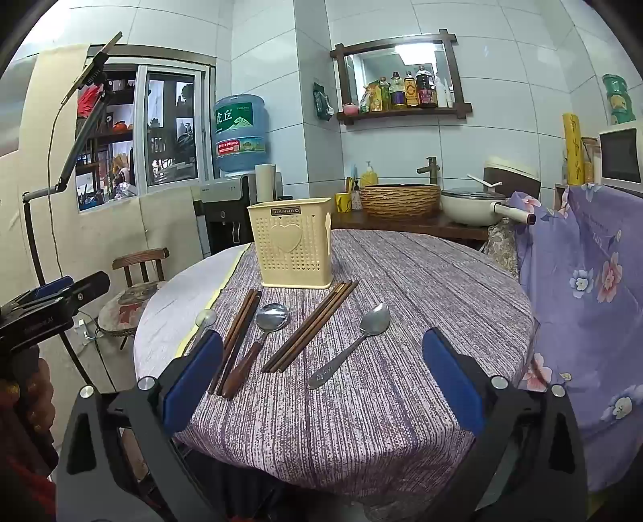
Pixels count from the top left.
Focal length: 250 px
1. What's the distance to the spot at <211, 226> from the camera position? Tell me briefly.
Close to 114.9 cm.
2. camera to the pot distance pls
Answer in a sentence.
The depth is 73.7 cm.
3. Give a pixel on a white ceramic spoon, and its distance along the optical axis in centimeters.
I don't see a white ceramic spoon.
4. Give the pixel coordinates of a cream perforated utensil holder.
<291, 245>
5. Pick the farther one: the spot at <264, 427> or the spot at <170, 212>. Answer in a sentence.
The farther one is the spot at <170, 212>.
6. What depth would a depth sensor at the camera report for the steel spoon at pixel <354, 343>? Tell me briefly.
28.0 cm or so.
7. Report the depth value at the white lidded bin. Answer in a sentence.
I don't see any white lidded bin in this image.
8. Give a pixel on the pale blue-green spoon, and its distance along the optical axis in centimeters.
I'd need a view that shows the pale blue-green spoon, and this one doesn't.
